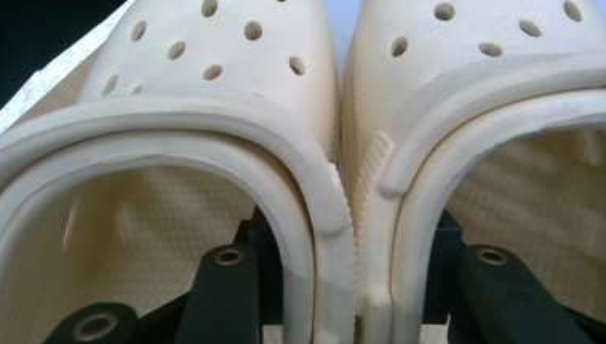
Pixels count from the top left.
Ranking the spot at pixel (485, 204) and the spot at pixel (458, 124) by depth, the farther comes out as the spot at pixel (485, 204).
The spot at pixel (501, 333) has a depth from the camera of 5.3 cm.
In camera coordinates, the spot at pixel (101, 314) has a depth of 5.7 cm.
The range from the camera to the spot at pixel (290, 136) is 6.3 cm.
